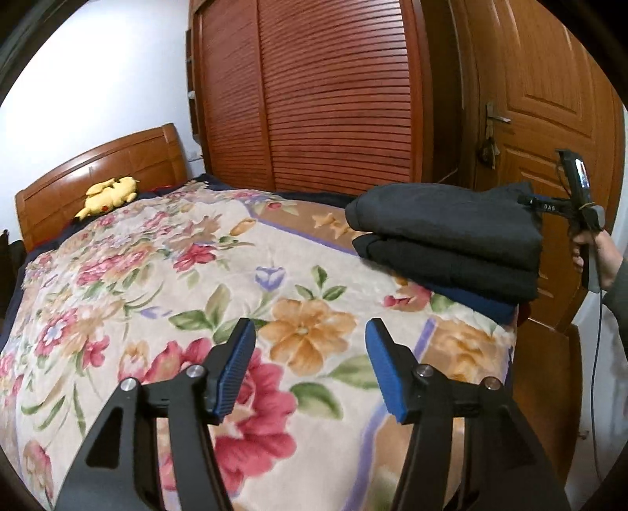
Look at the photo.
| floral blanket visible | YES |
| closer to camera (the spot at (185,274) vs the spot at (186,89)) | The spot at (185,274) |
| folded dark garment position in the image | (448,232) |
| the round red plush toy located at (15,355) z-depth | Not found |
